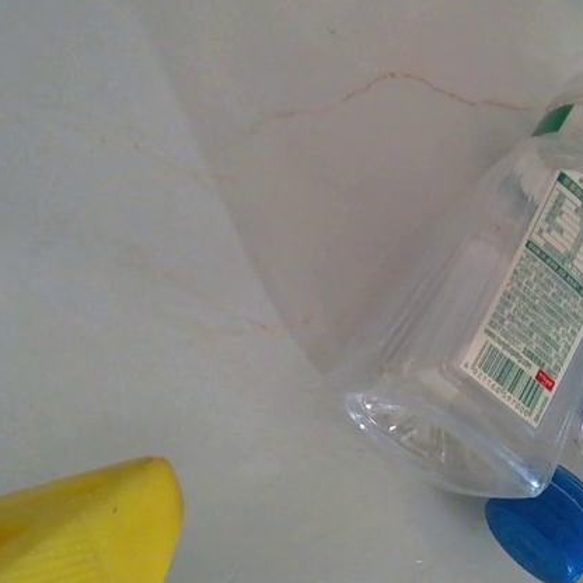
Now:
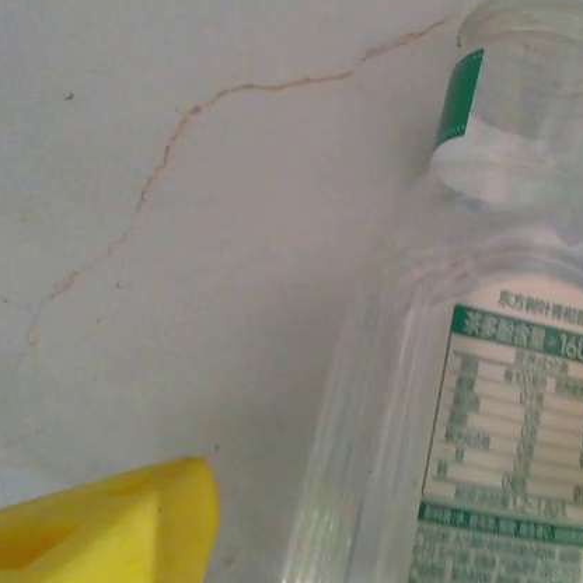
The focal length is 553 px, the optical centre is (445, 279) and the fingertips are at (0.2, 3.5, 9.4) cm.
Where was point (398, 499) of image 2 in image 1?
[519, 232]
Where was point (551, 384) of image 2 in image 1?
out of view
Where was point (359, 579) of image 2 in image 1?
[493, 255]
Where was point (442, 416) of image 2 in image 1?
[545, 210]
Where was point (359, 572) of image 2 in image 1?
[493, 252]
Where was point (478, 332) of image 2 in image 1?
[568, 186]
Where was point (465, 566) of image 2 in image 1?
[540, 279]
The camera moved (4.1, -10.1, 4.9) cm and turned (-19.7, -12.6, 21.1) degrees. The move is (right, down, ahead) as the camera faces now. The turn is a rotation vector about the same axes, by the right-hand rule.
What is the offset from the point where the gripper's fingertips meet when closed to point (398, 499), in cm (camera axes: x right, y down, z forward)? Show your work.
In image 1: (519, 232)
Lens distortion: small
With the camera's turn undone = (519, 232) rotated by (19.7, 12.6, -21.1) degrees = (597, -32)
Disparity in y = -32 - 499 = -531 px
Pixels from centre = -32 - 279 = -311 px
Depth = (focal length · move down - pixels from centre · move ahead) / disparity = (553 · (-10.1) - (-311) · 4.9) / (-531) = (-5585.3 - (-1523.9)) / (-531) = -4061.4 / (-531) = 7.6 cm
Right of the camera = (x - centre x) · depth / focal length = (398 - 445) · 7.6 / 553 = -0.6 cm
Down from the camera = (y - centre y) · depth / focal length = (499 - 279) · 7.6 / 553 = 3.0 cm
Offset = (right, down, depth) - fingertips = (-0.6, 3.0, 7.6) - (0.2, 3.5, 9.4) = (-0.8, -0.5, -1.8) cm
Between the fingers? maybe
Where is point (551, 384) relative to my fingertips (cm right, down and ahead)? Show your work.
In image 1: out of view, so can't triangulate
Depth ≈ 8.2 cm
Right of the camera = (x - centre x) · depth / focal length = (551 - 445) · 8.2 / 553 = 1.6 cm
Down from the camera = (y - centre y) · depth / focal length = (384 - 279) · 8.2 / 553 = 1.6 cm
Offset = (right, down, depth) - fingertips = (1.6, 1.6, 8.2) - (0.2, 3.5, 9.4) = (1.4, -1.9, -1.2) cm
Between the fingers? no
